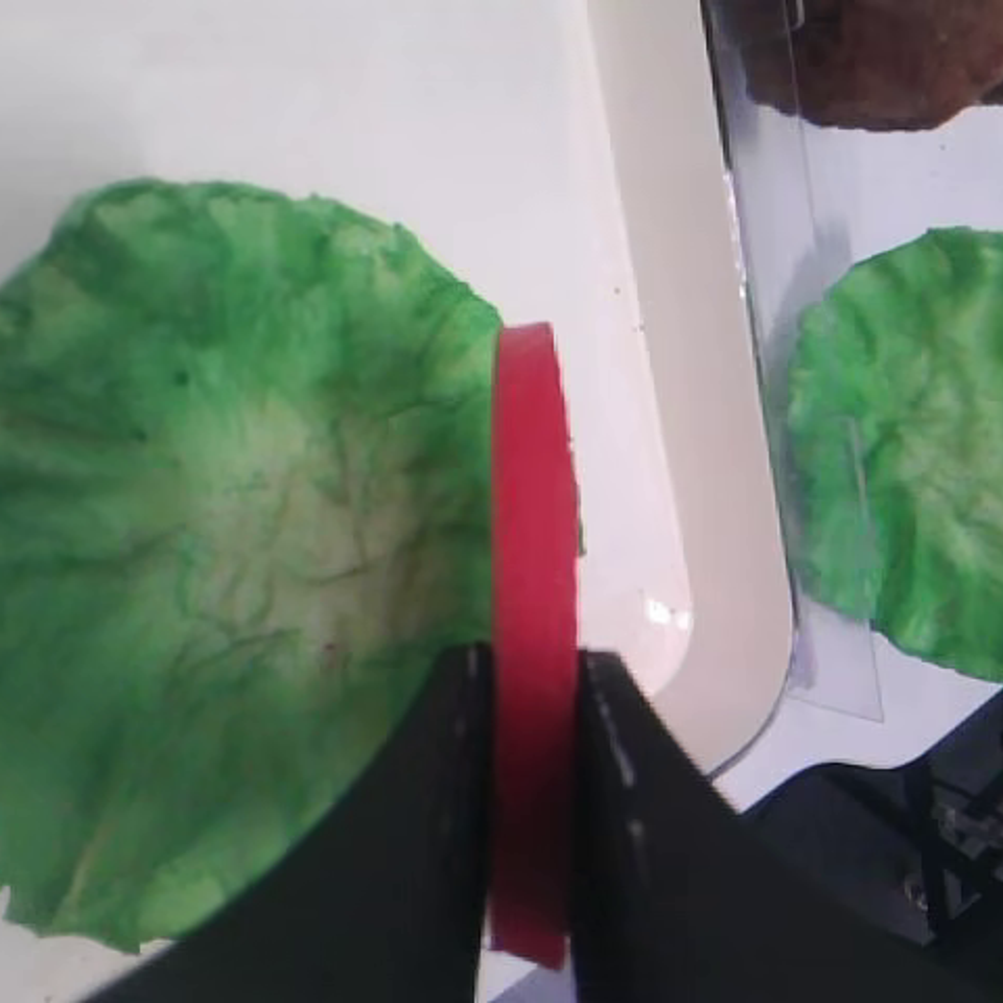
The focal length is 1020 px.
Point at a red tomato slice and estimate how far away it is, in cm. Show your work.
Position in the image: (531, 481)
Edge pixels: (533, 962), (536, 324)
Size in the image = √((536 - 533)² + (962 - 324)²) = 638 px
Real size ≈ 7.0 cm
Distance = focal length · real size / size in the image = 1020 · 7.0 / 638 = 11.2 cm
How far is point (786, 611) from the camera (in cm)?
24.0
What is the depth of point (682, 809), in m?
0.08
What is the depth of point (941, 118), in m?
0.20
